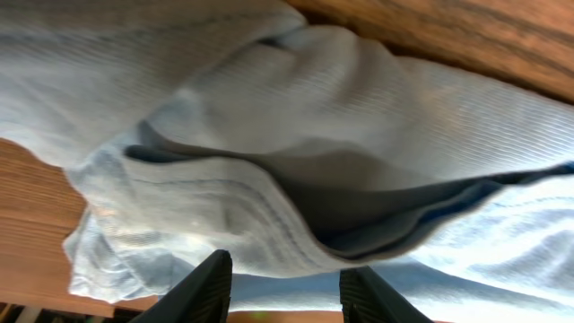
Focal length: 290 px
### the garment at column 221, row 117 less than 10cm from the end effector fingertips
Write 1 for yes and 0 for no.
1

